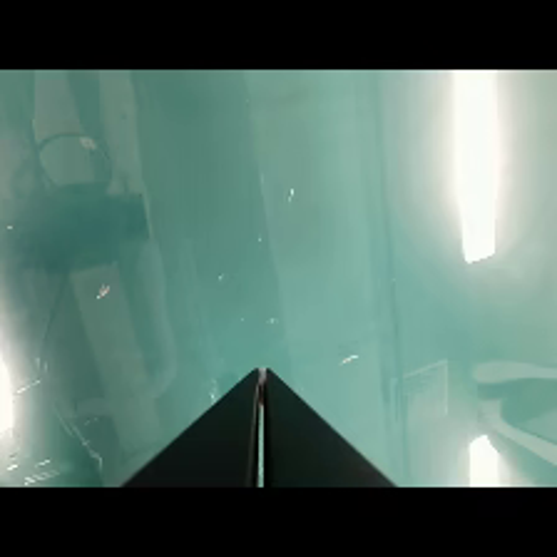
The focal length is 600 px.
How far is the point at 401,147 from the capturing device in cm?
29.3

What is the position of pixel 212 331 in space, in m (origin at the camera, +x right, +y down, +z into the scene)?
(-0.022, 0.021, 0.284)

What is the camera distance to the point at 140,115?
9.67 inches

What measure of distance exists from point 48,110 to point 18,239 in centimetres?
5.3

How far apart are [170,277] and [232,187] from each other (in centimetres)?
4.9

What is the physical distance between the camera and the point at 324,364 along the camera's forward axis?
0.310m

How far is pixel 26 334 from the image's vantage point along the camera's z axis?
0.257m

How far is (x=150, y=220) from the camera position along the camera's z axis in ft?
0.851

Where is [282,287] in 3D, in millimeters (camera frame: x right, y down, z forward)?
(11, 0, 289)

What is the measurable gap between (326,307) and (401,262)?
46 millimetres

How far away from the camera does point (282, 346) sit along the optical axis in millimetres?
298

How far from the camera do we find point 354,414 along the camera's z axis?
0.325 meters

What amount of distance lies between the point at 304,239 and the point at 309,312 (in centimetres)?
3.7

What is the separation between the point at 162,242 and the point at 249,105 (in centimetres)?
7.1

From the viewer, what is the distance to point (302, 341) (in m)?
0.301

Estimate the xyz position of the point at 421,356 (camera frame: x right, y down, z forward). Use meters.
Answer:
(0.089, 0.038, 0.329)

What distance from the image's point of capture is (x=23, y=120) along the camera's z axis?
232mm

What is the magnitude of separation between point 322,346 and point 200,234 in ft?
0.289
